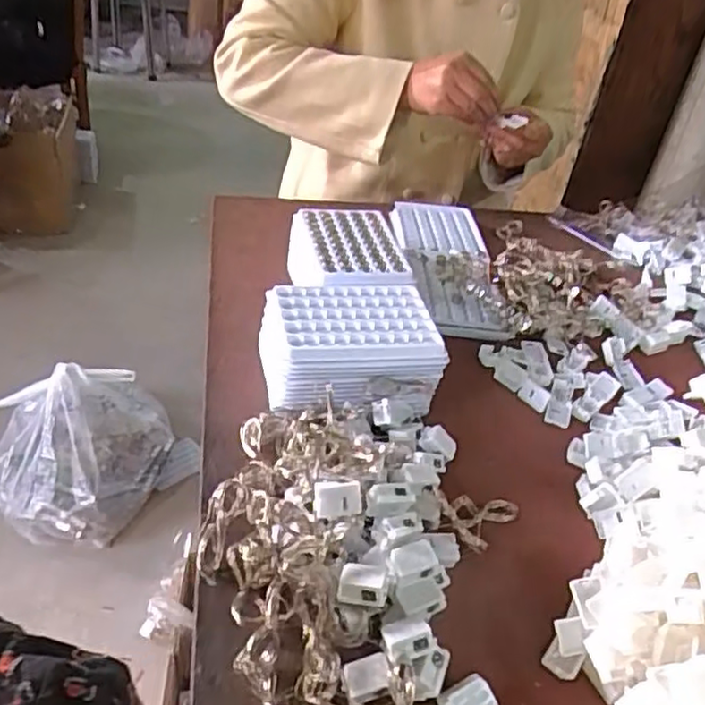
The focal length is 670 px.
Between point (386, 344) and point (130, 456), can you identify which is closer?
point (386, 344)

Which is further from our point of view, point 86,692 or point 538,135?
point 538,135

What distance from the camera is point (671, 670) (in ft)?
1.10

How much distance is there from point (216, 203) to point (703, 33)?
1025 millimetres

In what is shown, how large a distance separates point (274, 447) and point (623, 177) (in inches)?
48.47

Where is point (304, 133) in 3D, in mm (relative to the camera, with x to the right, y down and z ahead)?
(-62, -285, 876)

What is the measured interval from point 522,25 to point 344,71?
0.970ft

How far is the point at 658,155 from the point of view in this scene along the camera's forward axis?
4.599 feet

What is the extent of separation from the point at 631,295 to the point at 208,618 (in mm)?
538

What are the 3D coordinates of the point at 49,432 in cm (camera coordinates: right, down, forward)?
(-54.8, 14.5, 121.7)

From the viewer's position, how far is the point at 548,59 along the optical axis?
3.301 ft

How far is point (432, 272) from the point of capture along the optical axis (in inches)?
27.64

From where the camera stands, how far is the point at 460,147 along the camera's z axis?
993 millimetres

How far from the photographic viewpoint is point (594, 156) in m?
1.42

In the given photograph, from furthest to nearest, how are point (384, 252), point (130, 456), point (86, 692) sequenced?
point (130, 456)
point (384, 252)
point (86, 692)

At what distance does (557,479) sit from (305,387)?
0.676ft

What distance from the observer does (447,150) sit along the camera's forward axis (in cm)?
101.4

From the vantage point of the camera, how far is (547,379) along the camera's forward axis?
601 mm

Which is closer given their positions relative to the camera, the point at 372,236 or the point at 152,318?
the point at 372,236

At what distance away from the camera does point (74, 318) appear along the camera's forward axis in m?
1.75

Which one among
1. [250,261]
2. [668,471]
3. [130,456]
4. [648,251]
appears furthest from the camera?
[130,456]

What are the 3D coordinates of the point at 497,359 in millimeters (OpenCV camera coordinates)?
(133, 6, 615)

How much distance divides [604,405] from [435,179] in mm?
576
